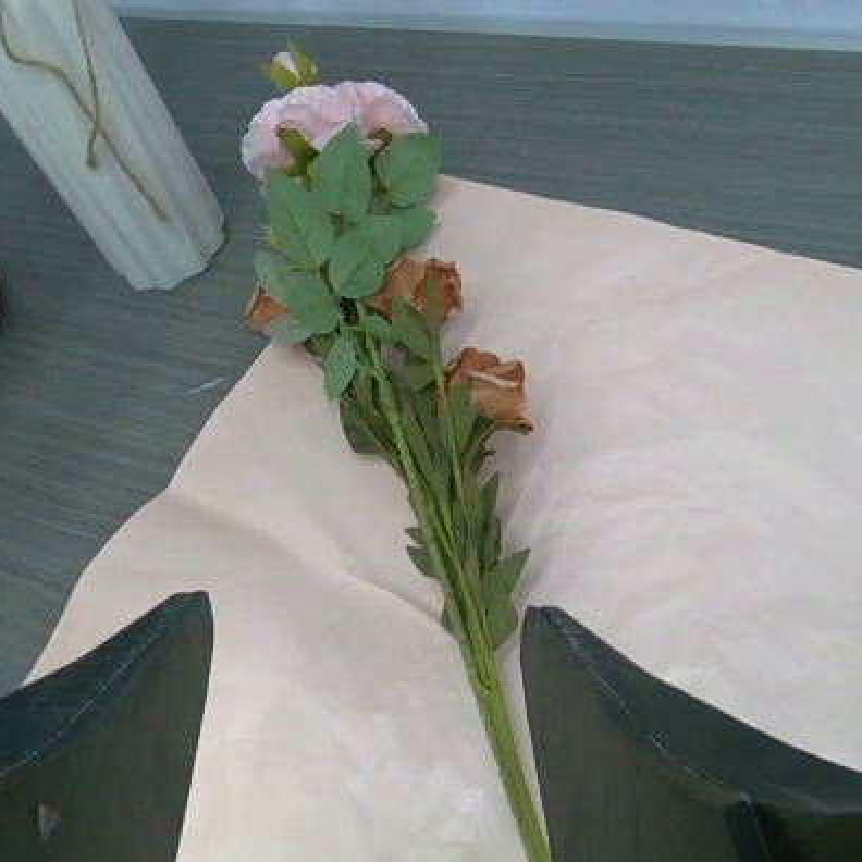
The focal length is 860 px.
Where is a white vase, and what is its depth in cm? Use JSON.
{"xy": [66, 81], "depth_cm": 42.6}
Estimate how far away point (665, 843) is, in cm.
7.6
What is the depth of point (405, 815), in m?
0.362
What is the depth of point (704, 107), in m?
0.518
